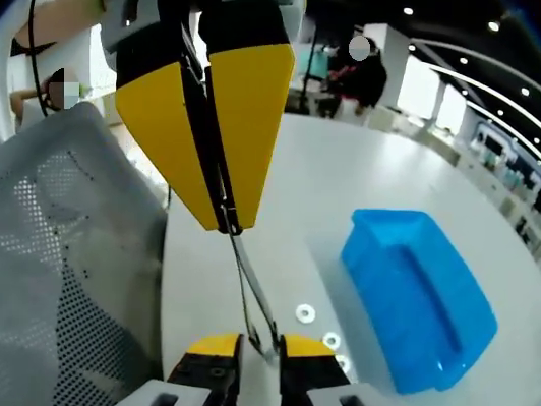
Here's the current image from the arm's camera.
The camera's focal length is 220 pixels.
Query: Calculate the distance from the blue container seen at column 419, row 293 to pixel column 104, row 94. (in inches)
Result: That's roughly 159.8 in.
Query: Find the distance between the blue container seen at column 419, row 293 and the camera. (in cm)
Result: It's roughly 17.8 cm from the lens.
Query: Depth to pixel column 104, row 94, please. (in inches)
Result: About 93.7 in.
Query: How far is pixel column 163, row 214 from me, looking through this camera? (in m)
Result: It's roughly 0.222 m from the lens.
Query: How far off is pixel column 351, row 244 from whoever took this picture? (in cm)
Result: 19.2 cm.
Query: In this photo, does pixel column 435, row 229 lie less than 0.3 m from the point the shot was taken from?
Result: Yes
